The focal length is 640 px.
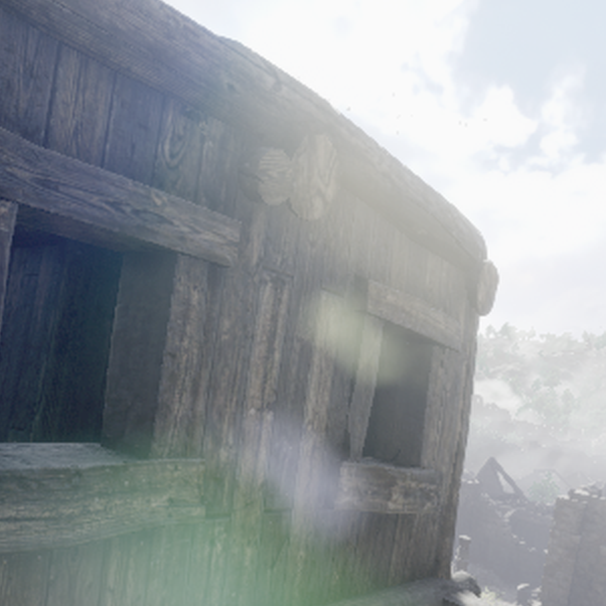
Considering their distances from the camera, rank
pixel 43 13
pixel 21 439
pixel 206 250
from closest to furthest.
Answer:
pixel 43 13, pixel 206 250, pixel 21 439

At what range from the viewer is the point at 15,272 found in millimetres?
5754

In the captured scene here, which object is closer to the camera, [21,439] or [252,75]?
[252,75]

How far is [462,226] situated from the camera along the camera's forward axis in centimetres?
494

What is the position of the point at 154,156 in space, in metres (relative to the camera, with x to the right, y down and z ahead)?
(-0.62, -0.60, 2.89)

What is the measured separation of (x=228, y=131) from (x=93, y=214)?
907 millimetres

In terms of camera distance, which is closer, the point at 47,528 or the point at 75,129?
the point at 47,528

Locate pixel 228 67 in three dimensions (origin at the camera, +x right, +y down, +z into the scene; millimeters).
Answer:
(-324, -1031, 3108)

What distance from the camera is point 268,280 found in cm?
338

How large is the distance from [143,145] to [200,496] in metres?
1.55

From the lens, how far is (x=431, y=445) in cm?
463

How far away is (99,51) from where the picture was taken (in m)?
2.69

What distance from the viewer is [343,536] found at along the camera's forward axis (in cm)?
389

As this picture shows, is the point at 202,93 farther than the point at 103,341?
No

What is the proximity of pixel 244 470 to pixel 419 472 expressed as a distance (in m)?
1.68

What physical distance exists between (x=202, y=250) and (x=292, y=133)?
899 millimetres

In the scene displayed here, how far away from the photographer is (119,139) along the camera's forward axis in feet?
9.08

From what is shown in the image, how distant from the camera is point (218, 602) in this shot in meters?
3.06

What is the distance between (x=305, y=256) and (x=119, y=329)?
1085 millimetres

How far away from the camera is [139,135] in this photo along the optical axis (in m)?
2.84

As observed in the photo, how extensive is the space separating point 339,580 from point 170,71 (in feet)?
9.80

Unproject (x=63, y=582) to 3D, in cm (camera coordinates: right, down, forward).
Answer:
(-95, 112, 246)

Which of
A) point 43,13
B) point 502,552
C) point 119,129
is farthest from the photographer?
point 502,552
